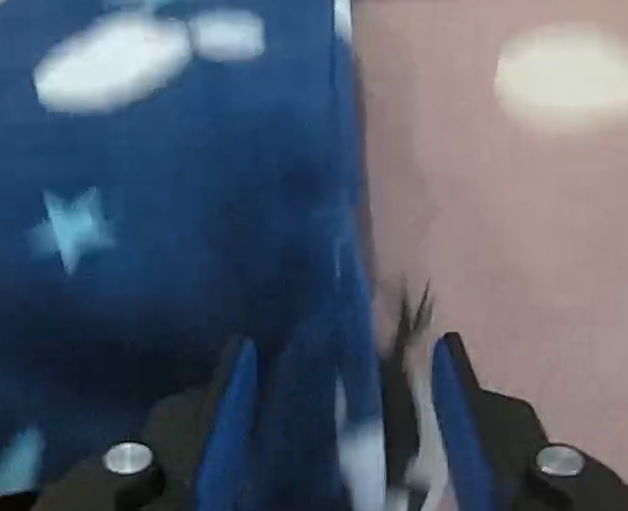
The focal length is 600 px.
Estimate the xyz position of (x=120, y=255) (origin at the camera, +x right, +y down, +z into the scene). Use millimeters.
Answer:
(-54, 1, 160)

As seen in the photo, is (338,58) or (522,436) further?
(338,58)

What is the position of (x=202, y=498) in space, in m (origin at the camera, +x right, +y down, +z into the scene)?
(-0.016, 0.034, 0.078)

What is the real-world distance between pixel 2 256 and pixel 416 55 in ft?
0.665

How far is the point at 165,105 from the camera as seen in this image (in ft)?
0.642

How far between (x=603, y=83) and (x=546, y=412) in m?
0.156

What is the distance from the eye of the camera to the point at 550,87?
0.238 metres

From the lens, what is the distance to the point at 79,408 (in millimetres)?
152

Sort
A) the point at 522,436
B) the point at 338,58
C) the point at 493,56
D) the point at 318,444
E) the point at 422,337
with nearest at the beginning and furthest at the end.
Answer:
the point at 522,436
the point at 318,444
the point at 422,337
the point at 338,58
the point at 493,56

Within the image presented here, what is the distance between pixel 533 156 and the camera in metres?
0.214

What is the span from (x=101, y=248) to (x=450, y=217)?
116mm

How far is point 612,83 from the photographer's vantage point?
0.231 metres

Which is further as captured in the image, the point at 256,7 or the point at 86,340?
the point at 256,7

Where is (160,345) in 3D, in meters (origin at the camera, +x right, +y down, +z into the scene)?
(-0.041, 0.024, 0.154)

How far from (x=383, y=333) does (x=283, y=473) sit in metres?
0.055

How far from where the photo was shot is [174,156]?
18.1 cm

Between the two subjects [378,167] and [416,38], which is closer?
[378,167]

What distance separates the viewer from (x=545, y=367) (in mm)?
163

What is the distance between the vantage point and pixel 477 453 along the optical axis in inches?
3.33

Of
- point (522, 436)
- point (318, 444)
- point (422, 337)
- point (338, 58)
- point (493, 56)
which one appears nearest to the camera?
point (522, 436)

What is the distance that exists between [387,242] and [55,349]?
0.112 meters

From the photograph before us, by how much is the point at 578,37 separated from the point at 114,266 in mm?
239

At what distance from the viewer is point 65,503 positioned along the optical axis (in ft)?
0.231
